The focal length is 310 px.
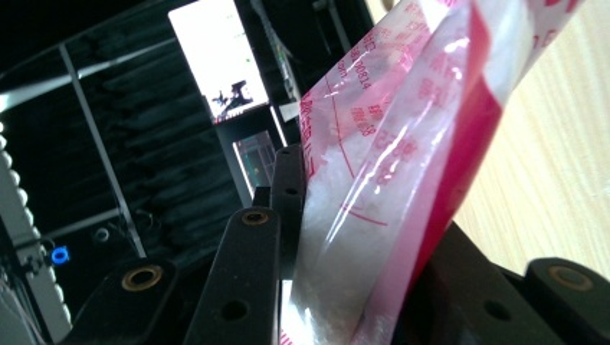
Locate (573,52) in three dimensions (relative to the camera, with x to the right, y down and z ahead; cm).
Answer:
(18.3, -8.2, 21.1)

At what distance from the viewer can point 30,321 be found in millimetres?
1795

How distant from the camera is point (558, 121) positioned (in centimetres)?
24.2

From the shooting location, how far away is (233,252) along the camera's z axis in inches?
2.53

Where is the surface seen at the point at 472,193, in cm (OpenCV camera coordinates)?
(22.6, 2.8, 41.8)

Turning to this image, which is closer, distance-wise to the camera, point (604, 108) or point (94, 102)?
point (604, 108)

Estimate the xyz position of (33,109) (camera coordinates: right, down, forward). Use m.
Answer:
(-2.315, -0.537, 2.647)

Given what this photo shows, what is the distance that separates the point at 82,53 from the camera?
2599 mm

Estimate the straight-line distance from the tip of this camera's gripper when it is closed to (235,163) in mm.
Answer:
2001

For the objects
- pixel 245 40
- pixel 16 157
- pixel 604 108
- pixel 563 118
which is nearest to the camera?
pixel 604 108

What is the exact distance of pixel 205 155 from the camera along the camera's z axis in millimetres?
2709

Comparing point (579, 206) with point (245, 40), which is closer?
point (579, 206)

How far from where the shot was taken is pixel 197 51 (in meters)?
1.867

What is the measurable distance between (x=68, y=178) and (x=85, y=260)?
72.7 centimetres

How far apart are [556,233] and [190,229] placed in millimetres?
2790

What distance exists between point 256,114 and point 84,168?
1786 millimetres

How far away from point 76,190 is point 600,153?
329.3cm

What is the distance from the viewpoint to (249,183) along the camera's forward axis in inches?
81.79

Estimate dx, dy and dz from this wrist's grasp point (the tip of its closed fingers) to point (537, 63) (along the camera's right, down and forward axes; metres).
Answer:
(0.173, -0.093, 0.129)

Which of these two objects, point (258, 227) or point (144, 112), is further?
point (144, 112)

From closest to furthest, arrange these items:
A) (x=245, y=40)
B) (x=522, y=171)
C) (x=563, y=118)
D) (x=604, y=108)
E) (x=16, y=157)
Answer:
(x=604, y=108)
(x=563, y=118)
(x=522, y=171)
(x=245, y=40)
(x=16, y=157)

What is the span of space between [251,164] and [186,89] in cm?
112.1

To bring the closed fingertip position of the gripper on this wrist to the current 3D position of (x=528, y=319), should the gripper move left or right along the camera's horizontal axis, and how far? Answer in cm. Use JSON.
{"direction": "right", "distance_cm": 2.7}

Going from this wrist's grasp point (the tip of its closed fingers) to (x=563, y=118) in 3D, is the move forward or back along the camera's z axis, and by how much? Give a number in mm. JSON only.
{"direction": "forward", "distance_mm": 124}

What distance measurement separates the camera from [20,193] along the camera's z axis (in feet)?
8.656

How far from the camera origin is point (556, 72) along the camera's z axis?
9.04 inches

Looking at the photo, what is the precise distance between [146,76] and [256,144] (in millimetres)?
1391
